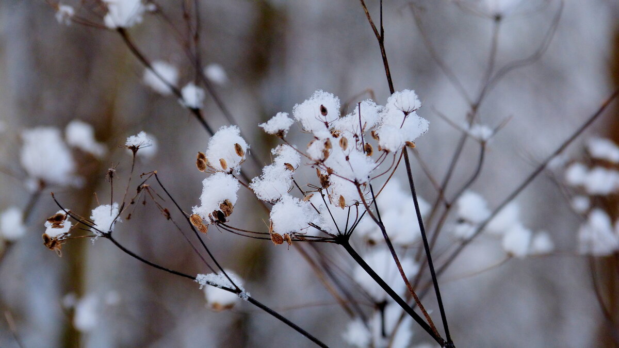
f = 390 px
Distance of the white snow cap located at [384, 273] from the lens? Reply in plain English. The white snow cap located at [384, 273] has a depth from the camera of 16.5 cm.
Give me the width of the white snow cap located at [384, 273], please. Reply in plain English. The width across the white snow cap located at [384, 273] works out to 2.7 cm.
